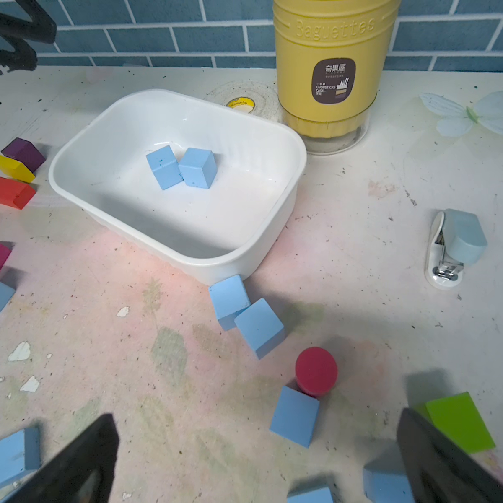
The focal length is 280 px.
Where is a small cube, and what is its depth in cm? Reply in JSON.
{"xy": [228, 292], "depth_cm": 24.0}
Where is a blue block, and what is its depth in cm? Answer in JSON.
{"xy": [295, 411], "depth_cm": 20.5}
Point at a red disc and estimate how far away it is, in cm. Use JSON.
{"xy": [315, 369], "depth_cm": 20.4}
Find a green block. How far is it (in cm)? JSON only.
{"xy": [454, 414], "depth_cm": 18.2}
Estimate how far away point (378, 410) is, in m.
0.213
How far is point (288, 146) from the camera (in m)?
0.281
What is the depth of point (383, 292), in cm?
25.8
